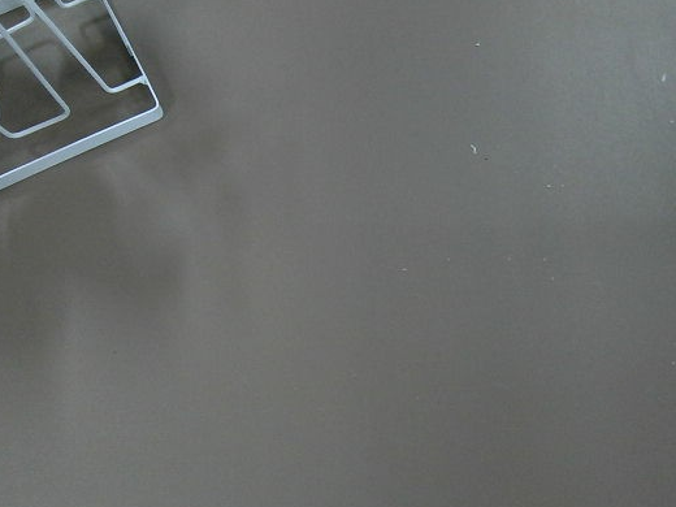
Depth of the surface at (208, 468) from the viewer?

~383mm

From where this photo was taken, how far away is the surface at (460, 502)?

~385mm

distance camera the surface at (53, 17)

~455mm

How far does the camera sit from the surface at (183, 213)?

~424mm

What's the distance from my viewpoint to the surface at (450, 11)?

~474mm

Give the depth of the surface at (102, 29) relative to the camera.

~454mm

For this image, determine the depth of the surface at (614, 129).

~455mm

